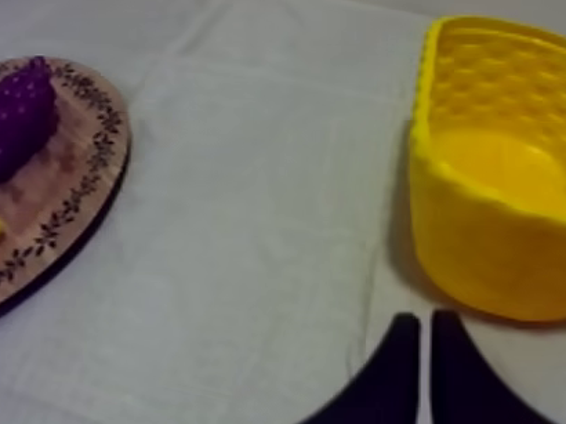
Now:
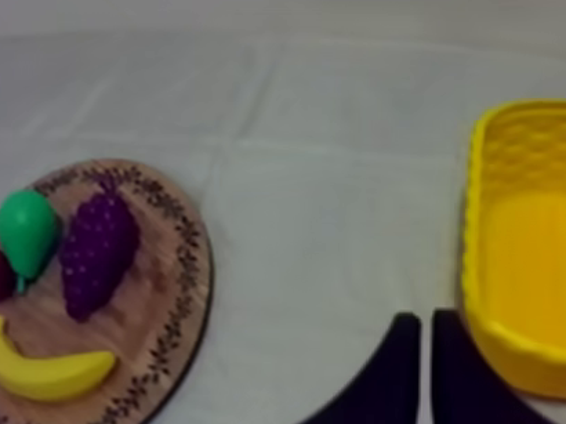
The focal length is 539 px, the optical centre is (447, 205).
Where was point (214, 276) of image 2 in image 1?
[128, 166]
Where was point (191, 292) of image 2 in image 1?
[100, 171]
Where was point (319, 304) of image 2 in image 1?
[238, 201]
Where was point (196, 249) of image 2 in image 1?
[115, 135]
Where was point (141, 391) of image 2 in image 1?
[19, 263]
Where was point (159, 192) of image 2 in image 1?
[88, 87]
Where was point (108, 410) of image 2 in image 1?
out of view
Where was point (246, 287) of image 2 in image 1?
[161, 178]
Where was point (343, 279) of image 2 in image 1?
[268, 180]
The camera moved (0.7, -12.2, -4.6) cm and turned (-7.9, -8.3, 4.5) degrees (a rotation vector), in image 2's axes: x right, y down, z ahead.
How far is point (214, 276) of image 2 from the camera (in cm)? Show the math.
Same point in image 1: (128, 166)
Lens distortion: too large to triangulate
Depth by eye ≈ 41.5 cm
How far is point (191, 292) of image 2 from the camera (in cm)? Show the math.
Same point in image 1: (100, 171)
Lens distortion: too large to triangulate
Depth by eye ≈ 39.2 cm
